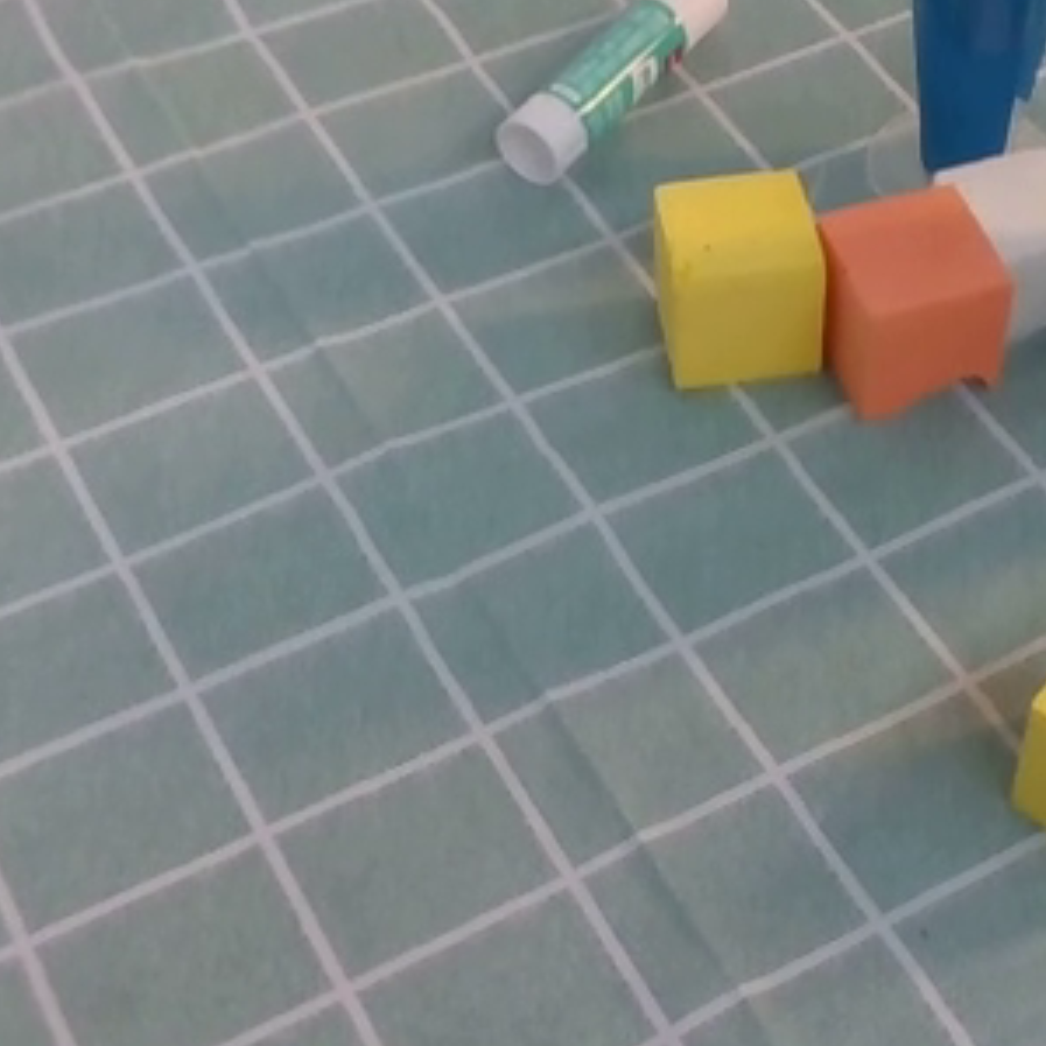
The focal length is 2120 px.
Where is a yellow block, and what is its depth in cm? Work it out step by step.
Location: (732, 236)
Edge pixels: (729, 179), (751, 377)
Size in the image = sqrt((751 - 729)**2 + (377 - 179)**2) = 199 px
Actual size ~ 4.6 cm
Depth = focal length * actual size / size in the image = 2120 * 4.6 / 199 = 49.0 cm
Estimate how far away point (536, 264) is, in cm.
52.9
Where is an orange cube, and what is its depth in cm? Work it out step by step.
Location: (921, 278)
Edge pixels: (889, 197), (937, 390)
Size in the image = sqrt((937 - 889)**2 + (390 - 197)**2) = 199 px
Actual size ~ 4.6 cm
Depth = focal length * actual size / size in the image = 2120 * 4.6 / 199 = 49.0 cm
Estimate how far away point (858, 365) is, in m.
0.488
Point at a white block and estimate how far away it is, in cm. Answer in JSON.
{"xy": [1044, 225], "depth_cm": 50.2}
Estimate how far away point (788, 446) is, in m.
0.495
